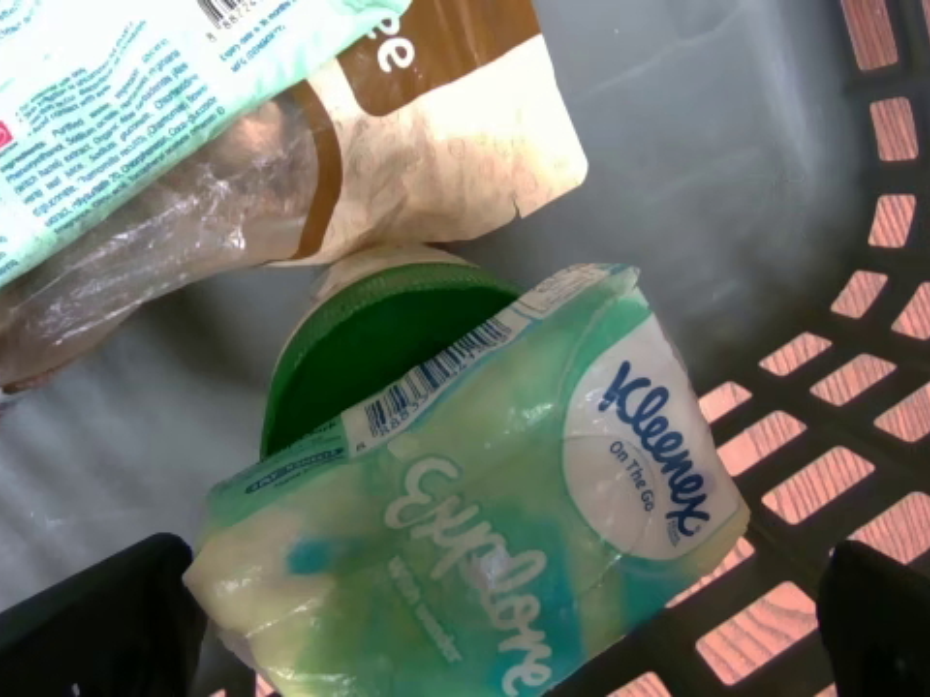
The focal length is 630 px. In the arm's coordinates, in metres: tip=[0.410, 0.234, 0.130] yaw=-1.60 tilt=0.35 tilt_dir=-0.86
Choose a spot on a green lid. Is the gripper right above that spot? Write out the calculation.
Green lid: at (411, 308)
Where the gripper would land: (491, 572)
Gap right in the image ≈ -0.008 m
Gap up in the image ≈ 0.037 m
Image right, in the arm's axes = (cos(yaw), sin(yaw)) = (cos(-1.60), sin(-1.60)) = (-0.029, -1.000)
Image up, in the arm's axes = (-sin(yaw), cos(yaw)) = (1.000, -0.029)
Move = gap right × image right + gap up × image up = -0.008 × (-0.029, -1.000) + 0.037 × (1.000, -0.029) = (0.037, 0.007) m
Target = tip + move = (0.410, 0.234) + (0.037, 0.007) = (0.447, 0.241) m
Length of the move = √(0.037² + 0.007²) = 0.038 m
Lined up (within 0.02 m)? 0.038 ≥ 0.02, so no
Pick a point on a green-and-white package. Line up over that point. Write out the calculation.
Green-and-white package: at (489, 519)
Where the gripper would land: (491, 572)
Gap right in the image ≈ -0.003 m
Gap up in the image ≈ 0.013 m
Image right, in the arm's axes = (cos(yaw), sin(yaw)) = (cos(-1.60), sin(-1.60)) = (-0.029, -1.000)
Image up, in the arm's axes = (-sin(yaw), cos(yaw)) = (1.000, -0.029)
Move = gap right × image right + gap up × image up = -0.003 × (-0.029, -1.000) + 0.013 × (1.000, -0.029) = (0.013, 0.003) m
Target = tip + move = (0.410, 0.234) + (0.013, 0.003) = (0.423, 0.237) m
Length of the move = √(0.013² + 0.003²) = 0.013 m
Lined up to begin with (within 0.02 m)? 0.013 < 0.02, so yes
